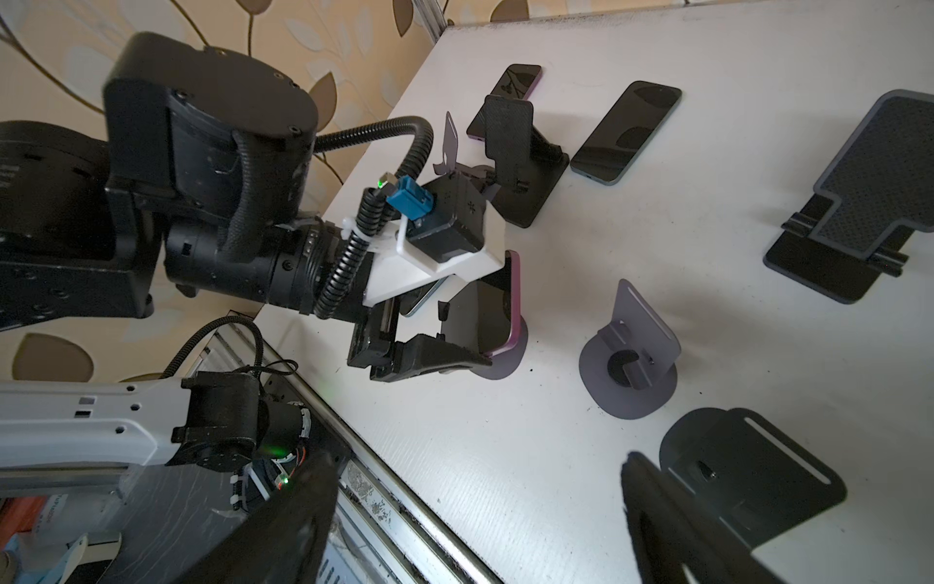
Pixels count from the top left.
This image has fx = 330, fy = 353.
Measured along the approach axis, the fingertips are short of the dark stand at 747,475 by 71 mm.
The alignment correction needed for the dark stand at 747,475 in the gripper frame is 168 mm to the right and 101 mm down.
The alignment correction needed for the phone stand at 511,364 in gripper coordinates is 40 mm to the right and 152 mm down.
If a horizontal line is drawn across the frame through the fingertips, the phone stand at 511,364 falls above it.
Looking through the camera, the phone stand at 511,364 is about 370 mm away.
